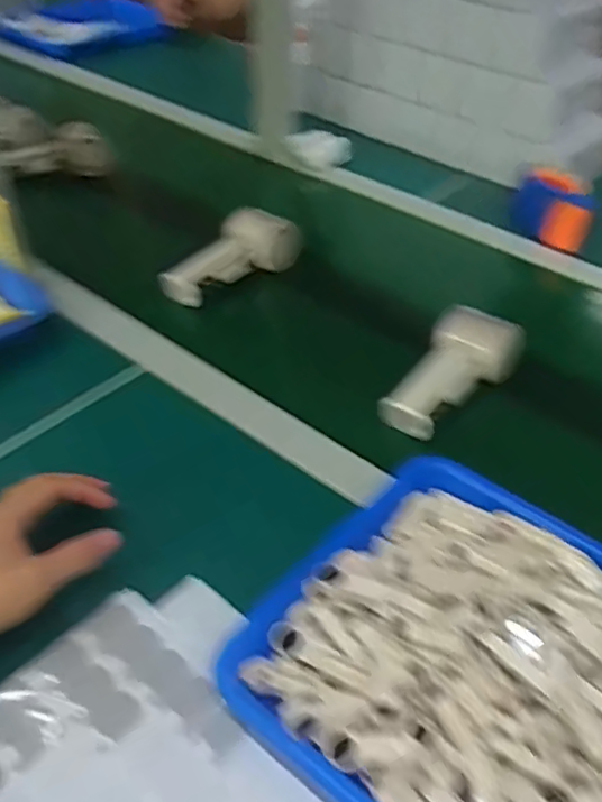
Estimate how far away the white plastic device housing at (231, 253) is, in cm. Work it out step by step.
Opposite edges: (159, 283), (296, 225)
True size ≈ 16.7 cm
Size in the image = √((296 − 159)² + (283 − 225)²) = 149 px
Focal length ≈ 690 px
Depth = focal length × true size ÷ size in the image = 690 × 16.7 ÷ 149 = 77.3 cm
